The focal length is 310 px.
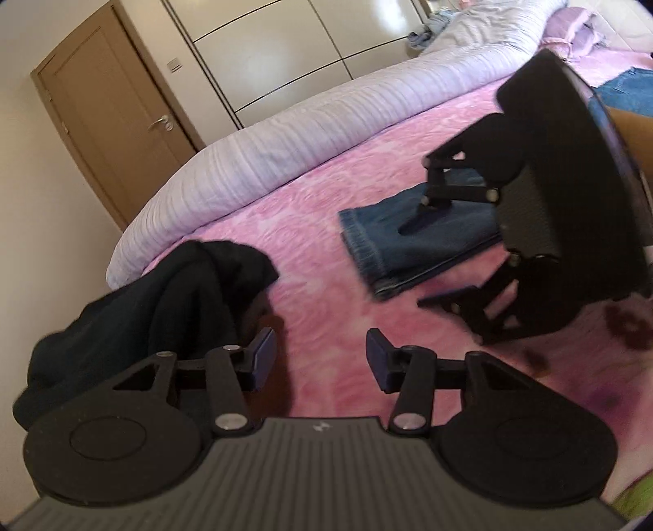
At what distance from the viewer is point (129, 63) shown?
150.5 centimetres

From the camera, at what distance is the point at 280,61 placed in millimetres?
1827

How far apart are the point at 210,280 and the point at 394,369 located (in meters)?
0.159

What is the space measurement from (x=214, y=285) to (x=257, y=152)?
0.563 m

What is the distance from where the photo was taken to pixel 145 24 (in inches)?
55.88

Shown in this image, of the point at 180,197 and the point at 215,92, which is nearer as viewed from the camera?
the point at 180,197

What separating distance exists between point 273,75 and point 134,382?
2.249 metres

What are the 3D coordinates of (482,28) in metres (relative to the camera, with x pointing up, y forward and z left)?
(0.972, 0.887, -0.668)

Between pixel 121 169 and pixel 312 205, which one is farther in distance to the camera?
pixel 121 169

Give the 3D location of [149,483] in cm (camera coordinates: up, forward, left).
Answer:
(-4.0, 3.7, 3.1)

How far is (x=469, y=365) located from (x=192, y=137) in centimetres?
223.7

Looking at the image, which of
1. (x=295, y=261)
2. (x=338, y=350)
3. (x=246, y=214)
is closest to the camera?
(x=338, y=350)

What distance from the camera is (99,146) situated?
5.521 ft

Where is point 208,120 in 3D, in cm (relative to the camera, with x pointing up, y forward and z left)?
(96.5, 187.8, 80.4)

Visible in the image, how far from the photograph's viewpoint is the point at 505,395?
6.2cm

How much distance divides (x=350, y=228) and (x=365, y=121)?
47.4 cm

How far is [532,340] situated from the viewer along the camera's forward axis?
16.0 centimetres

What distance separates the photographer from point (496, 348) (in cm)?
17.4

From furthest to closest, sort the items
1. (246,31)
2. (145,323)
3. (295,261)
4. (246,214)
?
(246,31) → (246,214) → (295,261) → (145,323)

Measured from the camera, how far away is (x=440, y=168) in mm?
194

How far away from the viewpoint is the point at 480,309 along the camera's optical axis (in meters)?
0.176

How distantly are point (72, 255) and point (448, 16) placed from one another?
2.985m

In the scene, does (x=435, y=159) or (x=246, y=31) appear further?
(x=246, y=31)
